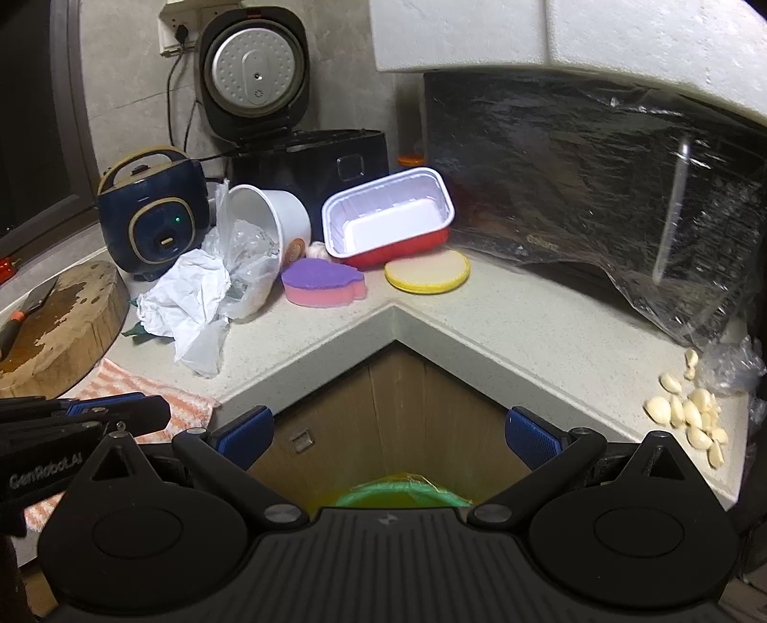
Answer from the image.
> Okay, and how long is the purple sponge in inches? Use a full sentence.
The overall length of the purple sponge works out to 4.1 in.
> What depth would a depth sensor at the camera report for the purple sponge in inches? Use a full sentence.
The distance between the camera and the purple sponge comes out to 16.7 in.
